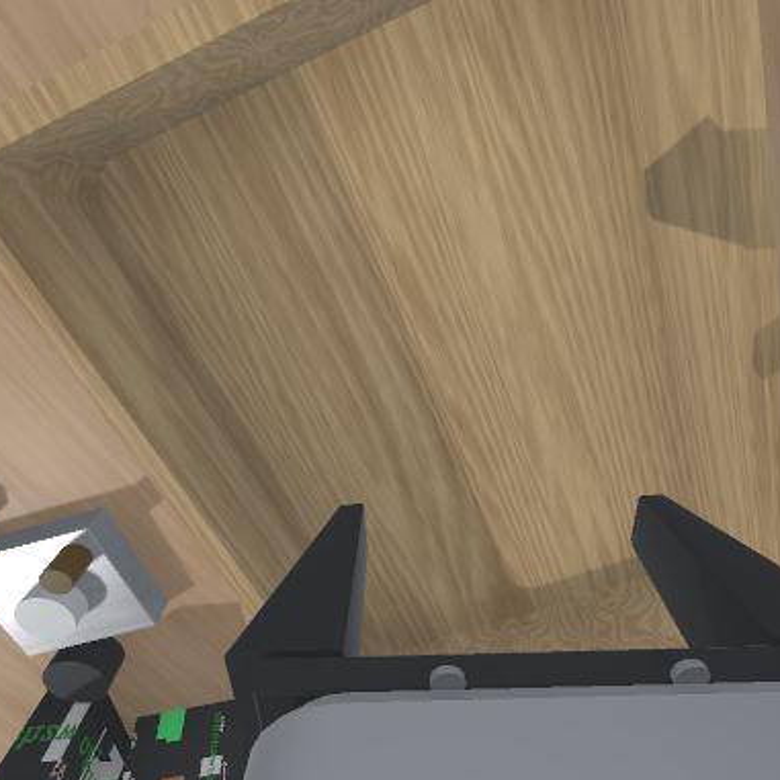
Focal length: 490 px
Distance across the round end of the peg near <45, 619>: 2.6 centimetres
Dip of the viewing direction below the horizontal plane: 66°
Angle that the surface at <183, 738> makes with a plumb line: 21°
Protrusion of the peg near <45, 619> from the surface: 1.0 centimetres
